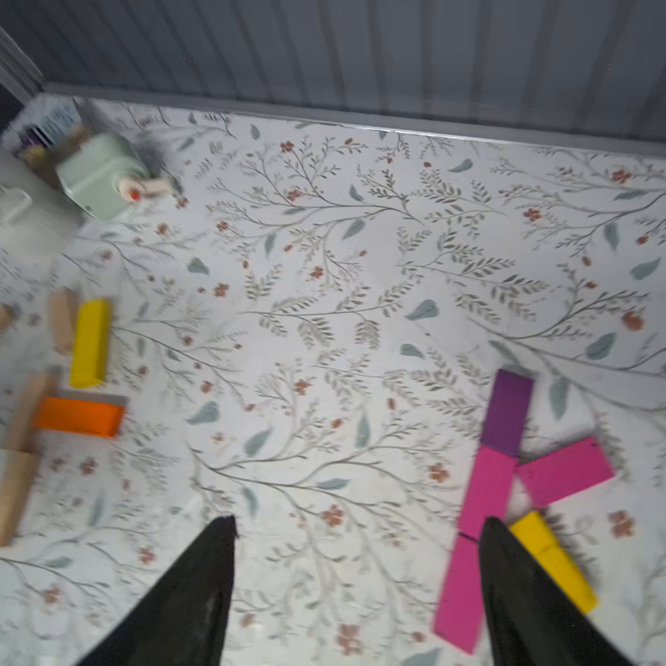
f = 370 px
- Hey, the gripper's getting a bit close to the angled pink block seen at (571,468) — which way should it scoot sideways to back off?
- Left
- In this view, are the fingertips located to the right of the purple block seen at (512,389)?
- No
- Picture the gripper moving 20 cm forward the way it points: would its fingertips end up past the angled pink block seen at (571,468)?
- Yes
- Would the fingertips undershoot the slanted pink block seen at (494,465) if the gripper advanced 6.3 cm?
- Yes
- right or left: the yellow block seen at (530,530) position relative to gripper in the photo?
- Right
